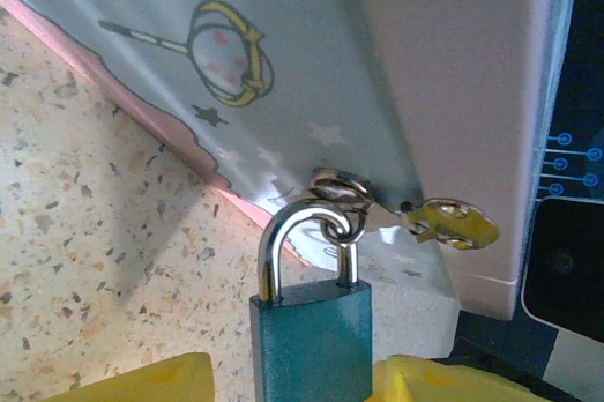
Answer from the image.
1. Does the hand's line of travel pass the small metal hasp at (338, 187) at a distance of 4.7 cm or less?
Yes
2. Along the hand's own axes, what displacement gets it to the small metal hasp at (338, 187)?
0.8 cm to the right; 3.6 cm up; 1.5 cm forward
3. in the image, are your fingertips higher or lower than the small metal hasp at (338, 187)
Lower
